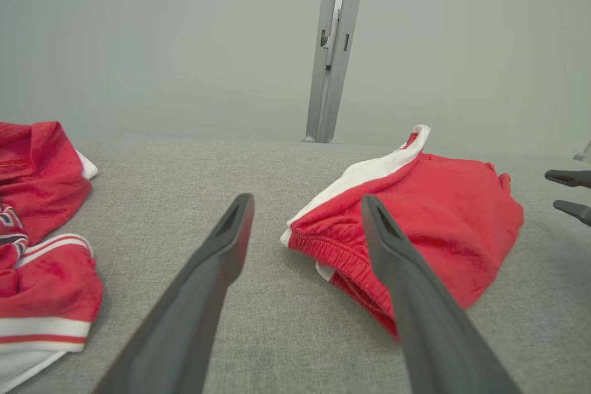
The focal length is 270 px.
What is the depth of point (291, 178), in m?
0.311
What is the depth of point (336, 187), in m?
0.216
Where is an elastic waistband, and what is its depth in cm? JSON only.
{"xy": [326, 252], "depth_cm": 18.1}
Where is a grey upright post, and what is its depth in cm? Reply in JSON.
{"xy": [336, 70], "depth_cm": 64.6}
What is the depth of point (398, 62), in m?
0.648
